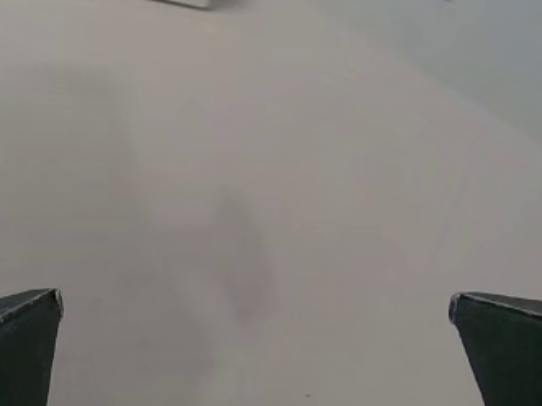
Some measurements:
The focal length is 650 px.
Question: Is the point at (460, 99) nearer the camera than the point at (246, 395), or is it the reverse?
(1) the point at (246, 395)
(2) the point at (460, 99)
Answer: (1) the point at (246, 395)

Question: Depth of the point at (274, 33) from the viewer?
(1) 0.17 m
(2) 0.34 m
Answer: (2) 0.34 m

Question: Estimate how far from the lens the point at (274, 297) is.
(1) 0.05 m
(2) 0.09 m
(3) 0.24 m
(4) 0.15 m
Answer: (3) 0.24 m

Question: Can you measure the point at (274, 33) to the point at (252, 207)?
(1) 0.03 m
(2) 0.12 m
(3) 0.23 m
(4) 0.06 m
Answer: (2) 0.12 m

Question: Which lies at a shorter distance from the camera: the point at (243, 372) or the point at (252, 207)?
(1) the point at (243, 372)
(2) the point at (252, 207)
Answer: (1) the point at (243, 372)

